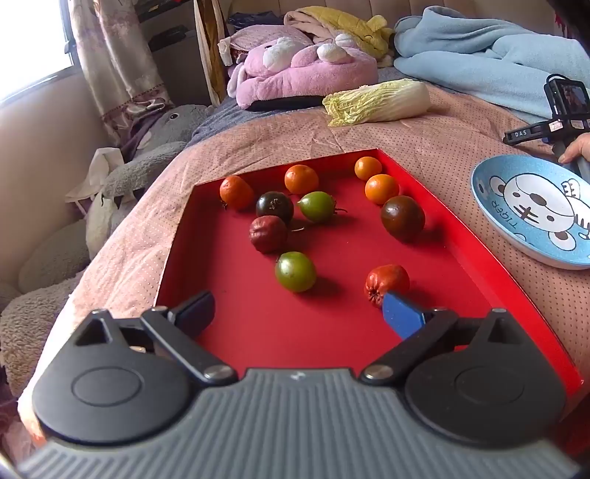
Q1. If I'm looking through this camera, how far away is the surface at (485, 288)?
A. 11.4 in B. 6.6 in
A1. B. 6.6 in

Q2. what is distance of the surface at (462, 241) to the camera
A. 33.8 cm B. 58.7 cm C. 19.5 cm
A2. C. 19.5 cm

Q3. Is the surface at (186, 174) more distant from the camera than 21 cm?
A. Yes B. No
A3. A. Yes

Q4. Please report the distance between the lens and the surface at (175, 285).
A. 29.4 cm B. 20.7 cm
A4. B. 20.7 cm

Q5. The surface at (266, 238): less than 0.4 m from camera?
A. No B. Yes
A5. B. Yes

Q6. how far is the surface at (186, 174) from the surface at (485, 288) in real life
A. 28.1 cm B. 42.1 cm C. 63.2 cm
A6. B. 42.1 cm

